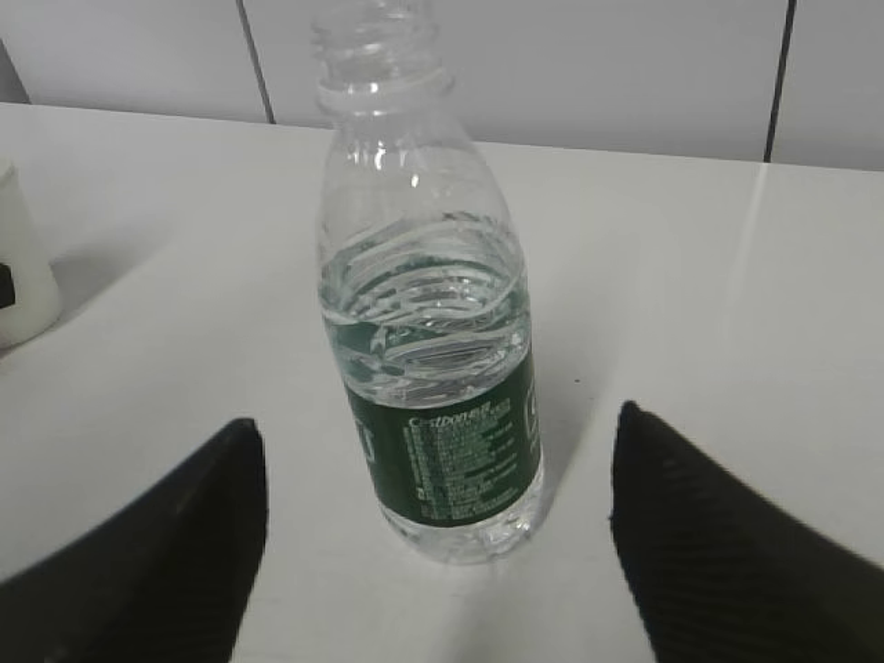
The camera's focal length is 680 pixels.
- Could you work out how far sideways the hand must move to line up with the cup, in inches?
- left by 8.6 inches
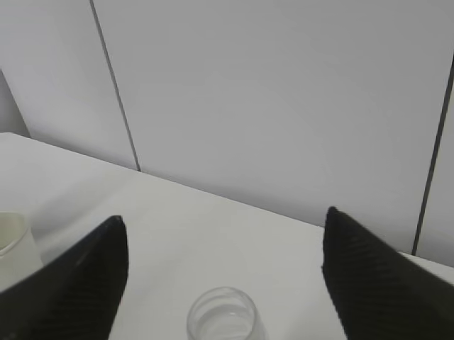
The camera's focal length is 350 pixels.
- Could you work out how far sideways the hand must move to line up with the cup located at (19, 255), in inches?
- left by 7.5 inches
